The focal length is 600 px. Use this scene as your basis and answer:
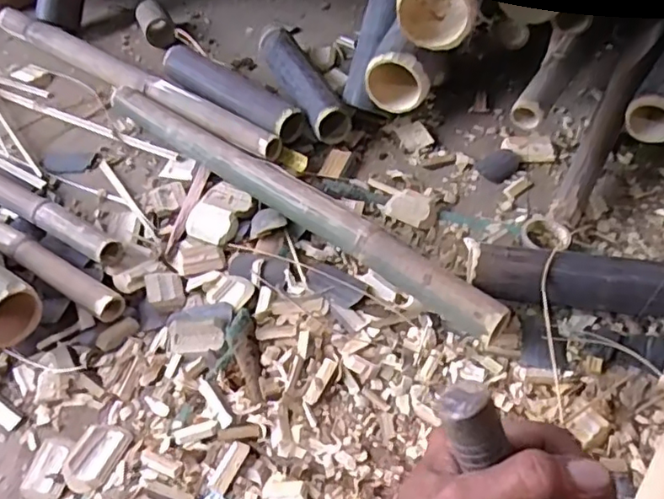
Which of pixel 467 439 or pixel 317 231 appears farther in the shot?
pixel 317 231

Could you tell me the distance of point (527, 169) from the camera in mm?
773

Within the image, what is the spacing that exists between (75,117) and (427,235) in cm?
58.0

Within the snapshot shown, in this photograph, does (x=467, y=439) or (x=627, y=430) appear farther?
(x=627, y=430)

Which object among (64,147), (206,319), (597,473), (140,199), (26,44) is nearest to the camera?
(597,473)

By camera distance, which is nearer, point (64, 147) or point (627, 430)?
point (627, 430)

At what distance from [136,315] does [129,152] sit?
0.290 m

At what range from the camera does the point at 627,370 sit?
0.583 meters

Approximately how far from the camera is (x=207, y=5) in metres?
1.088

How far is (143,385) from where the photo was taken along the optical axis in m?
0.620

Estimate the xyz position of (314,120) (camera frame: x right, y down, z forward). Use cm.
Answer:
(-2.3, -17.3, 79.5)

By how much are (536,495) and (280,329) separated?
0.420m

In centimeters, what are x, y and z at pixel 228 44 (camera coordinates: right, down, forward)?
(-17.3, -34.5, 100.0)

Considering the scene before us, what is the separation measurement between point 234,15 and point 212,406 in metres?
0.741

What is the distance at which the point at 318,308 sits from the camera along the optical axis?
0.654 meters

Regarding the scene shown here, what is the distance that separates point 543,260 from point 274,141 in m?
0.371

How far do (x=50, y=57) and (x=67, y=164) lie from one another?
264 mm

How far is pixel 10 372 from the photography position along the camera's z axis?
2.090ft

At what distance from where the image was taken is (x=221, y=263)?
27.61 inches

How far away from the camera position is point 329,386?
0.599 meters

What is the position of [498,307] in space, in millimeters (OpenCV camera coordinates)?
(165, 57, 589)

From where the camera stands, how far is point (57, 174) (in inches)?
32.55

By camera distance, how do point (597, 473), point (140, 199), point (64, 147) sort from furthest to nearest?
point (64, 147)
point (140, 199)
point (597, 473)
